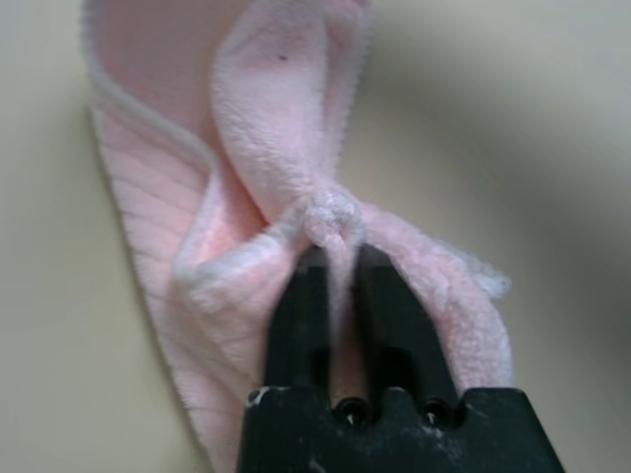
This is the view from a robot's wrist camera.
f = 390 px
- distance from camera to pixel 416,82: 21 cm
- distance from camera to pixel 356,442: 6 cm
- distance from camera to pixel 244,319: 11 cm
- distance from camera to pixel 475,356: 10 cm
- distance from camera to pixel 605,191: 18 cm
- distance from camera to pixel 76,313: 17 cm
